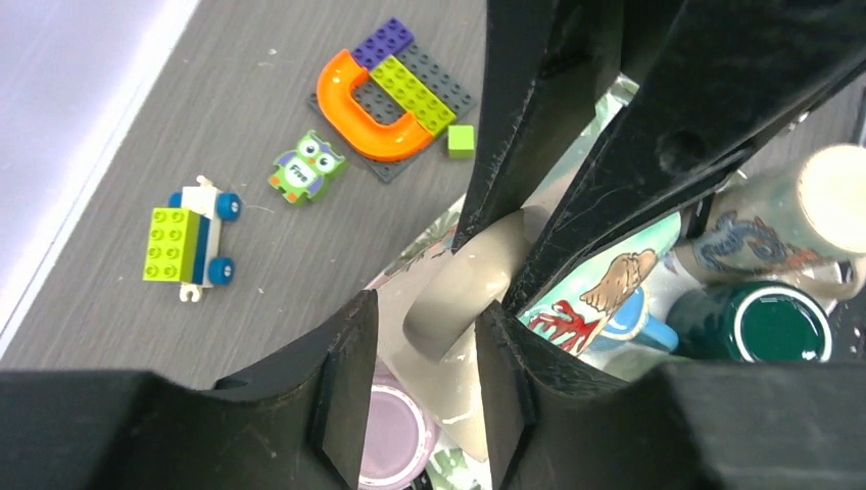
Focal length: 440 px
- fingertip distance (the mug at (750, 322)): 29.5 cm.
